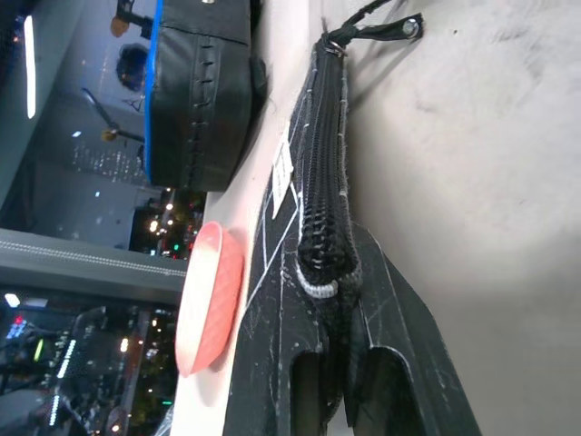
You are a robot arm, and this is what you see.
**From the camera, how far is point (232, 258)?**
33.1 centimetres

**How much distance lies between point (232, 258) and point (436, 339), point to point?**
28.1 centimetres

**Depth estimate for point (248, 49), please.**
41.7 centimetres

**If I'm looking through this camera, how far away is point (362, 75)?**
20.5 centimetres

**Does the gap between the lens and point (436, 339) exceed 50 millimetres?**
yes

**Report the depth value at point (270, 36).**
46.5 centimetres

